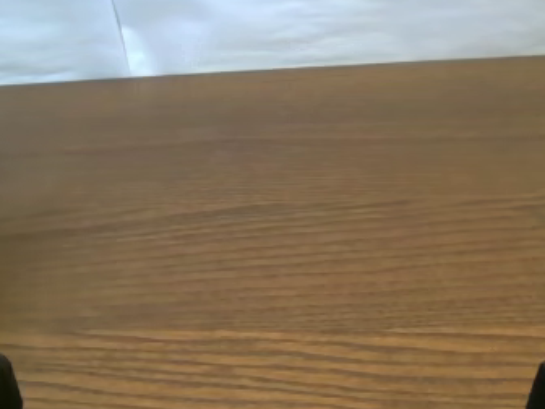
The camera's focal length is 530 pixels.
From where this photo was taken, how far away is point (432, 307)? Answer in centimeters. Approx. 30.4 centimeters
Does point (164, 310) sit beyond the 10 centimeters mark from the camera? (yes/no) Yes
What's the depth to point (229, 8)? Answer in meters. Approx. 0.581 meters
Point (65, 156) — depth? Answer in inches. Approx. 19.2 inches
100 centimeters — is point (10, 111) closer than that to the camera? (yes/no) Yes
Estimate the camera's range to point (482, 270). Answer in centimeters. Approx. 32.5 centimeters
